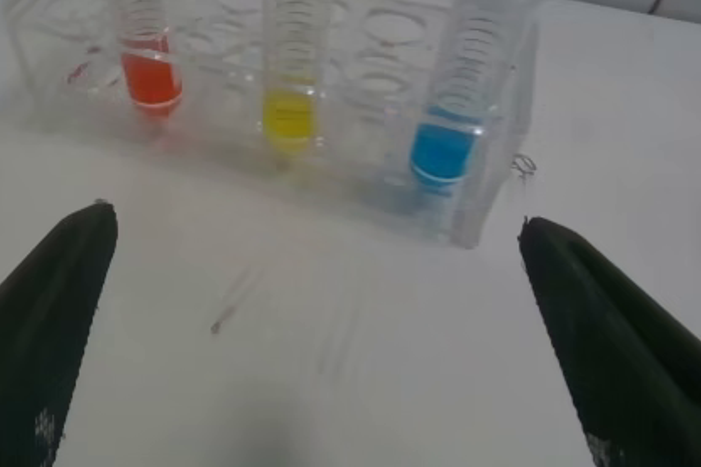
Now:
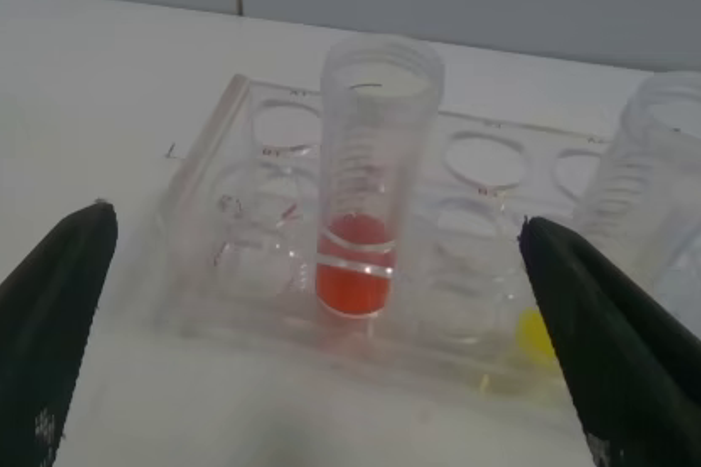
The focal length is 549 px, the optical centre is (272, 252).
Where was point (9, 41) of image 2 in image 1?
out of view
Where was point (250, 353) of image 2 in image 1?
[88, 148]
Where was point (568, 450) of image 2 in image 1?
[296, 215]
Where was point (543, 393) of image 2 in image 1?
[291, 182]
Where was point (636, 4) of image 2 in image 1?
out of view
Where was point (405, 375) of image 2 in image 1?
[196, 166]
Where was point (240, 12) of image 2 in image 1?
out of view
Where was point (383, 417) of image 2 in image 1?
[172, 189]
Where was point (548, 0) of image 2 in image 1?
out of view
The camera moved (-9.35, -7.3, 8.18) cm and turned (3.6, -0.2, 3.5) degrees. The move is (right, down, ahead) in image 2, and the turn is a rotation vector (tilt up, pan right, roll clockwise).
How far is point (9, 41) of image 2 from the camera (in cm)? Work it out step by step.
In image 1: out of view, so can't triangulate
Depth by eye ≈ 38.6 cm
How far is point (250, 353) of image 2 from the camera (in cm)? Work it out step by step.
In image 1: (88, 148)
Lens distortion: small
With the camera's turn undone = (88, 148) rotated by (-3.6, 0.2, -3.5) degrees = (87, 195)
Parallax in x = 87 − 250 = -163 px
Pixels from centre = 87 − 272 = -185 px
Depth = (focal length × move right − pixels from centre × move ahead) / parallax = (549 × (-9.35) − (-185) × 8.18) / (-163) = (-5133.15 − (-1513.3)) / (-163) = -3619.85 / (-163) = 22.2 cm
